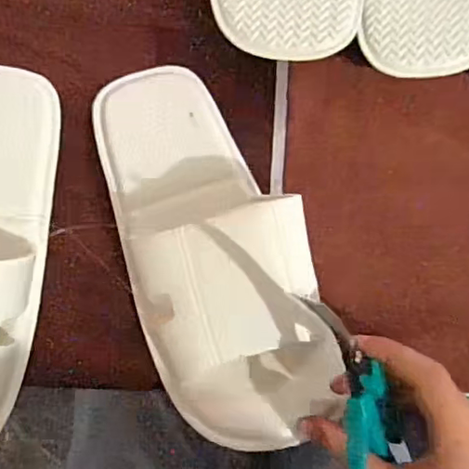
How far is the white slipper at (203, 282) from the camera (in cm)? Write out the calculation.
Edge pixels: (173, 65), (266, 451)
Physical size parallel to the image plane ≈ 26.1 cm
Size in the image = sqrt((266 - 173)^2 + (451 - 65)^2) = 397 px
Focal length ≈ 580 px
Depth = focal length * physical size / size in the image = 580 * 26.1 / 397 = 38.1 cm
